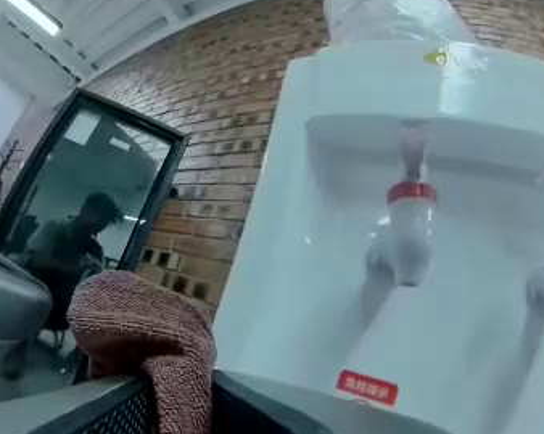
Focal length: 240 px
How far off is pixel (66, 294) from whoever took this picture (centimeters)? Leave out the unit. 41.3
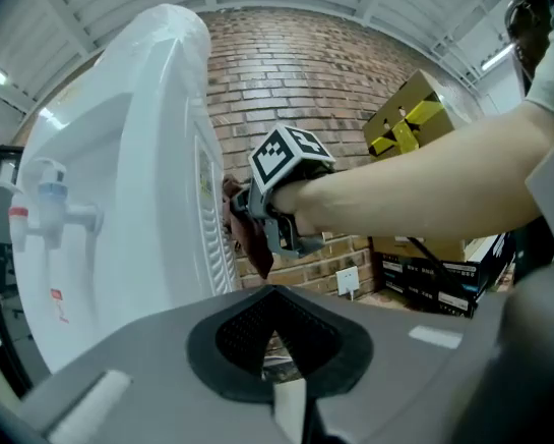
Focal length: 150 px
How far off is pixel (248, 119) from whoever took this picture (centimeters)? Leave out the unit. 50.7
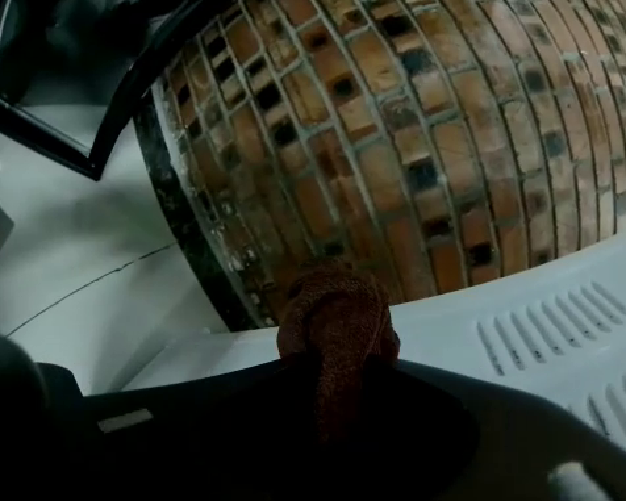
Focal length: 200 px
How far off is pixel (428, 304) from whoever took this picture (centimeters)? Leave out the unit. 16.4
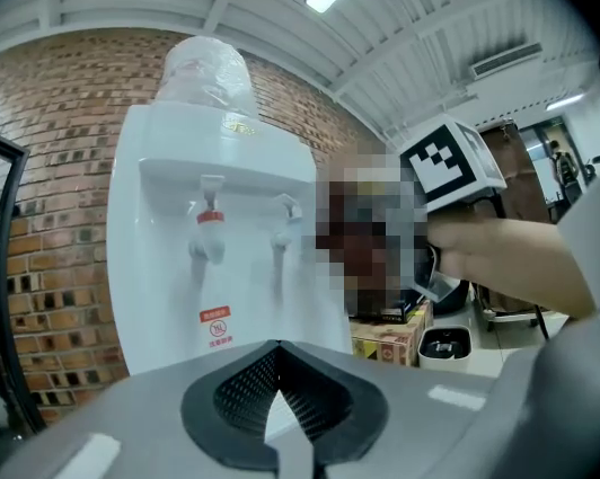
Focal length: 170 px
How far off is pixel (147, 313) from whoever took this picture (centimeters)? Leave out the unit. 10.1
